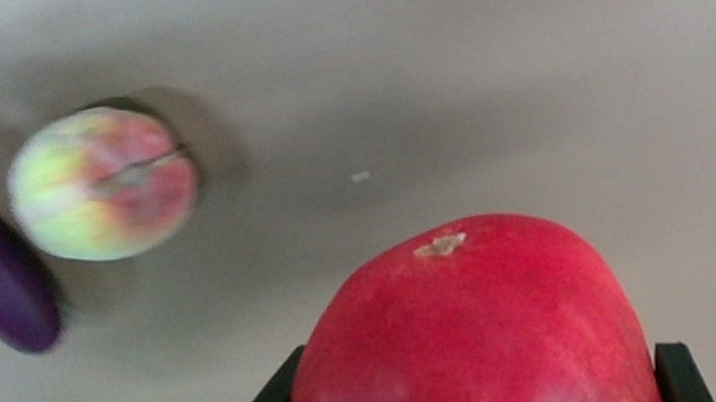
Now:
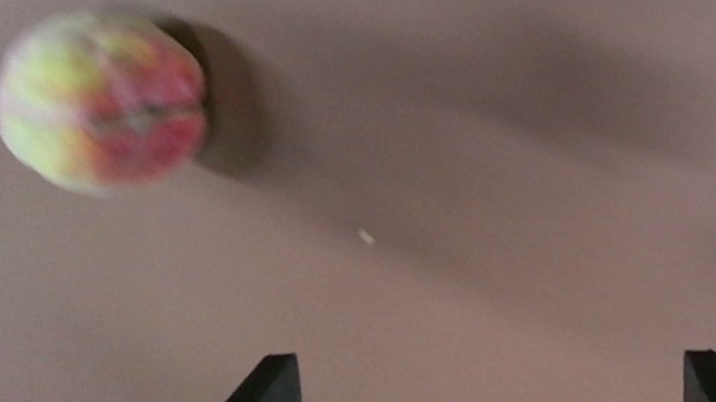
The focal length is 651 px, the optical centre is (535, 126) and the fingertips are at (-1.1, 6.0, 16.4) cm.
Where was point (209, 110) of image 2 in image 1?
[185, 150]
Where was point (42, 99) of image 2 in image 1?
[46, 191]
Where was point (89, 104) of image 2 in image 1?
[83, 175]
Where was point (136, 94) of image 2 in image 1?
[118, 157]
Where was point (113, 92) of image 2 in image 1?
[97, 161]
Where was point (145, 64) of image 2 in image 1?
[112, 133]
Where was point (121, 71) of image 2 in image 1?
[96, 143]
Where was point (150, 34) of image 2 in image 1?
[104, 112]
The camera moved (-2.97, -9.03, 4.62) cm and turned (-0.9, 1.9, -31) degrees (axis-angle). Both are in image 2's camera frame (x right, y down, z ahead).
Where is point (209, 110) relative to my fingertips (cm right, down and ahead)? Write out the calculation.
Same point in image 1: (185, 150)
Lens distortion: small
Without the rotation = (185, 150) rotated by (0.9, -1.9, 31) degrees = (198, -52)
Parallax in y = -52 - 110 = -162 px
Pixels from centre = -52 - 126 = -178 px
Depth = (focal length * move down - pixels from centre * move ahead) / parallax = (651 * (-9.03) - (-178) * 4.62) / (-162) = (-5878.53 - (-822.36)) / (-162) = -5056.17 / (-162) = 31.2 cm
Right of the camera: about -15.8 cm
Down from the camera: about -0.8 cm
Offset = (right, down, depth) - fingertips = (-15.8, -0.8, 31.2) - (-1.1, 6.0, 16.4) = (-14.7, -6.8, 14.8) cm
If I closed now, would that point be between the fingertips? no
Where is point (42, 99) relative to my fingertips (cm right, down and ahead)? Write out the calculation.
Same point in image 1: (46, 191)
Lens distortion: small
Without the rotation = (46, 191) rotated by (0.9, -1.9, 31) degrees = (52, -91)
Parallax in y = -91 - 99 = -190 px
Pixels from centre = -91 - 126 = -217 px
Depth = (focal length * move down - pixels from centre * move ahead) / parallax = (651 * (-9.03) - (-217) * 4.62) / (-190) = (-5878.53 - (-1002.54)) / (-190) = -4875.99 / (-190) = 25.7 cm
Right of the camera: about -19.7 cm
Down from the camera: about -1.1 cm
Offset = (right, down, depth) - fingertips = (-19.7, -1.1, 25.7) - (-1.1, 6.0, 16.4) = (-18.6, -7.1, 9.3) cm
If I closed now, would that point be between the fingertips? no
